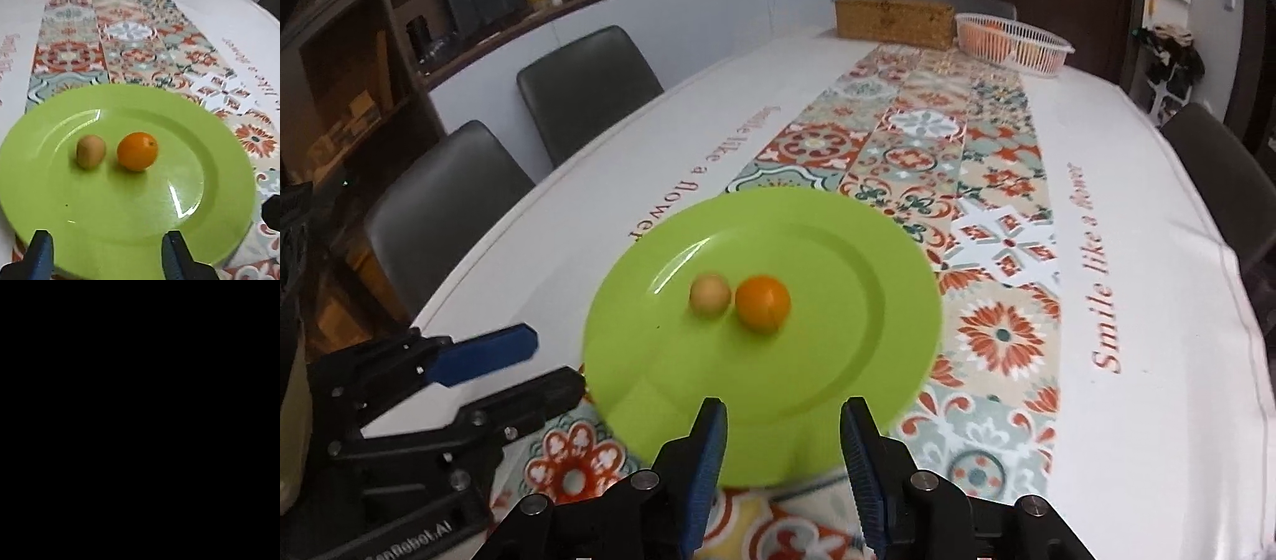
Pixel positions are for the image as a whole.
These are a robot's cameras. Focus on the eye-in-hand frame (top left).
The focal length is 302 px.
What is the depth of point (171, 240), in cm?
11.1
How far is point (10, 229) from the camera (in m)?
0.22
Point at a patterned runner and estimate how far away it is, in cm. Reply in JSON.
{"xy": [126, 35], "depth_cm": 46.8}
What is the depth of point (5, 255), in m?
0.20
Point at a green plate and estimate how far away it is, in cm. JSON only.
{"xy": [61, 220], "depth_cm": 21.7}
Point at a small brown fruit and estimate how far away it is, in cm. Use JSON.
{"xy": [90, 152], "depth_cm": 25.0}
